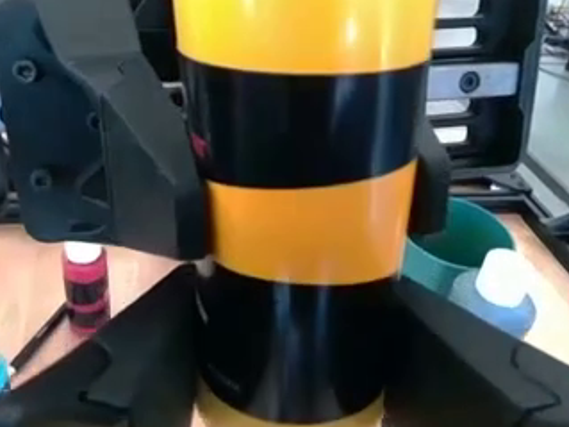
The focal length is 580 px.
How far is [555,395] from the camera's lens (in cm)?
6.5

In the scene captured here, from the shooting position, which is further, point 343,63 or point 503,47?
point 503,47

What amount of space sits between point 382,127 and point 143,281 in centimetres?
47.2

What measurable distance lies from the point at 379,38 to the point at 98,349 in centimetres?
5.0

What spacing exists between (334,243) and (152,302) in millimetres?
30

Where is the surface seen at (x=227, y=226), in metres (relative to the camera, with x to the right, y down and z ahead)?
(-0.008, 0.002, 0.078)

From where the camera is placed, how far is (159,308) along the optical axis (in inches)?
3.30

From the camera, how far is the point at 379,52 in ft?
0.221

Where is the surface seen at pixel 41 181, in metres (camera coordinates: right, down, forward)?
(-0.056, -0.007, 0.129)

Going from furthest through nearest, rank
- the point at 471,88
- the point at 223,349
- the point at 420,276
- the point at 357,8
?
the point at 420,276 > the point at 471,88 > the point at 223,349 > the point at 357,8

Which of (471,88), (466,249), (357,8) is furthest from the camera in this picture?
(466,249)

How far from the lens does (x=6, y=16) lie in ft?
0.376

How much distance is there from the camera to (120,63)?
0.342 feet

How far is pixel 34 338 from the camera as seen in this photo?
1.450 feet

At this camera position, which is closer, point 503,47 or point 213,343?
point 213,343

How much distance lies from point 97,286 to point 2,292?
0.111 m

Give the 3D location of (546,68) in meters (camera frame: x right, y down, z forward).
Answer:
(1.543, -0.859, 3.527)

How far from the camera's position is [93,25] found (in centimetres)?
11.3

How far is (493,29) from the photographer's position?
170 mm

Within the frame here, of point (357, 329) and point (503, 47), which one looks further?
point (503, 47)

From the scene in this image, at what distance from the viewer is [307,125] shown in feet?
0.227

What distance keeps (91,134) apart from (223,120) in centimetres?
6.6
